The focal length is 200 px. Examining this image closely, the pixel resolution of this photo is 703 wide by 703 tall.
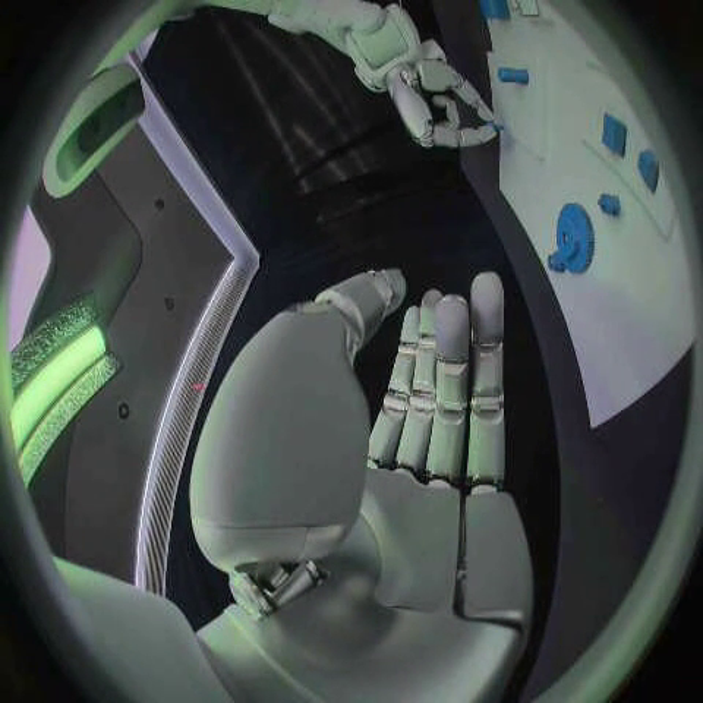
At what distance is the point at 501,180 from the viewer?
9.90 inches

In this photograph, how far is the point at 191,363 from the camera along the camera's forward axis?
3.291ft

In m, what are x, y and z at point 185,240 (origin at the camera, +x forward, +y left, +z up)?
(0.910, 1.070, 0.552)

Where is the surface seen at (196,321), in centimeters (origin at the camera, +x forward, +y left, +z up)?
(105.9, 103.5, 14.5)

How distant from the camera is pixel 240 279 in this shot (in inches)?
52.13

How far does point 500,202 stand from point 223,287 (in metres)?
1.54

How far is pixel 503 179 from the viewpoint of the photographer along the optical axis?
0.24 m

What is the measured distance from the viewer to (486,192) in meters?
0.35

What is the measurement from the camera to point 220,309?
3.937 feet

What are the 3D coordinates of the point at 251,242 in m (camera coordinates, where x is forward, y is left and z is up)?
(1.379, 0.822, 0.690)

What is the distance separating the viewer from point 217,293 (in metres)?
1.17

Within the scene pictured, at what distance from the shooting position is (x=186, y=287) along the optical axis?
3.196ft

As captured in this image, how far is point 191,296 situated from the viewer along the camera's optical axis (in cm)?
100.9
